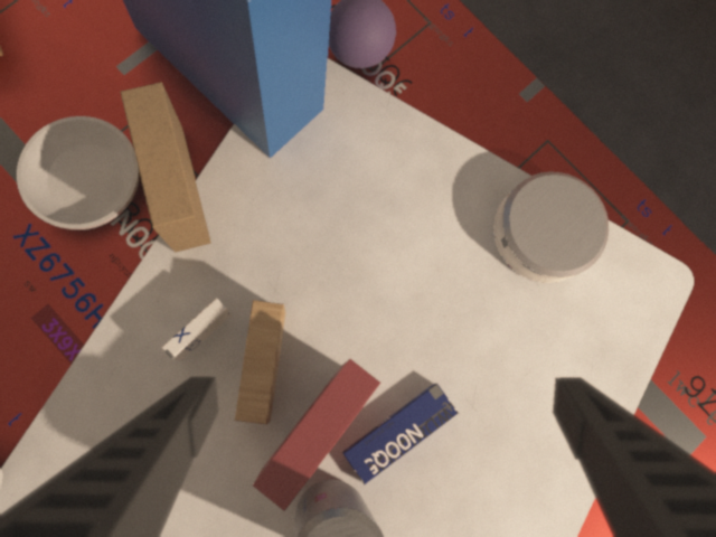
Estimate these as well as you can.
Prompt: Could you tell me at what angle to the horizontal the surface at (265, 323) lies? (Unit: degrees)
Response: 0

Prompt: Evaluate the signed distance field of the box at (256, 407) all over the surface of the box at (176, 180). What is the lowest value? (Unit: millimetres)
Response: 64

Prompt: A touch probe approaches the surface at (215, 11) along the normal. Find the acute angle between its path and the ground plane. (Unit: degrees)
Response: 0

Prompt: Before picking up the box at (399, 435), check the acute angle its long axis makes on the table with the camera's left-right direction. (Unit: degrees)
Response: 36

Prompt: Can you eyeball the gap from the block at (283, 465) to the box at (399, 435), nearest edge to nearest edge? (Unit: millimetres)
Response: 15

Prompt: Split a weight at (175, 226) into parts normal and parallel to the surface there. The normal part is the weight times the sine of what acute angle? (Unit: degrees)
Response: 2

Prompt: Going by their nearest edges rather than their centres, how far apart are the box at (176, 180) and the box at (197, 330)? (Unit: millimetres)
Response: 49

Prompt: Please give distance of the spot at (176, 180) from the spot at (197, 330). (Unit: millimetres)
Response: 108

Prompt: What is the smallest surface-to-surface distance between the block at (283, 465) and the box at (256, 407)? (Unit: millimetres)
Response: 16

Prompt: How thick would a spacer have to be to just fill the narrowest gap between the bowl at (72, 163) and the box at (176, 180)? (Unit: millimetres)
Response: 8

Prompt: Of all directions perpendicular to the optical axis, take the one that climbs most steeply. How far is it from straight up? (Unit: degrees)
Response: 78

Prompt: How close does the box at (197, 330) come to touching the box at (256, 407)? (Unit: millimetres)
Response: 19

